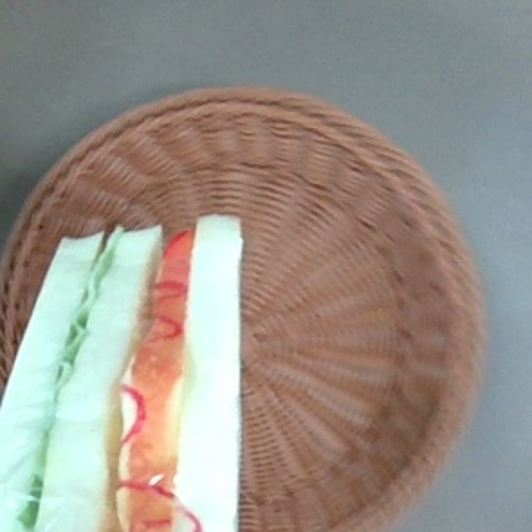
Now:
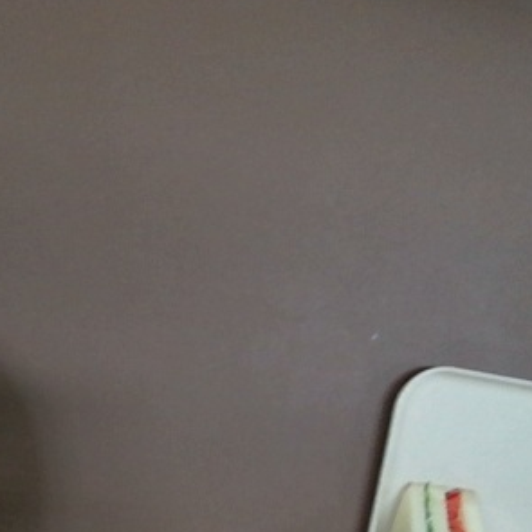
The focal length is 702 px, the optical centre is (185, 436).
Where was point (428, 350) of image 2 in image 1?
out of view
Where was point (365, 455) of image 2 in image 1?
out of view
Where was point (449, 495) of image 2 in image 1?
out of view
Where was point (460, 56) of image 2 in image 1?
out of view
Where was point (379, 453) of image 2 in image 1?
out of view
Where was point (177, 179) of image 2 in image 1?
out of view
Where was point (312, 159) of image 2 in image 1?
out of view
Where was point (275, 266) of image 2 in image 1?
out of view
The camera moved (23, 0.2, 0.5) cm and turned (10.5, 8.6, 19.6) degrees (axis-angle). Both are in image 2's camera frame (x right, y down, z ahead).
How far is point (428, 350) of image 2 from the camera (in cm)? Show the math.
In image 1: out of view, so can't triangulate
Depth by eye ≈ 48.2 cm
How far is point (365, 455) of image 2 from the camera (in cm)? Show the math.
In image 1: out of view, so can't triangulate
Depth by eye ≈ 49.0 cm
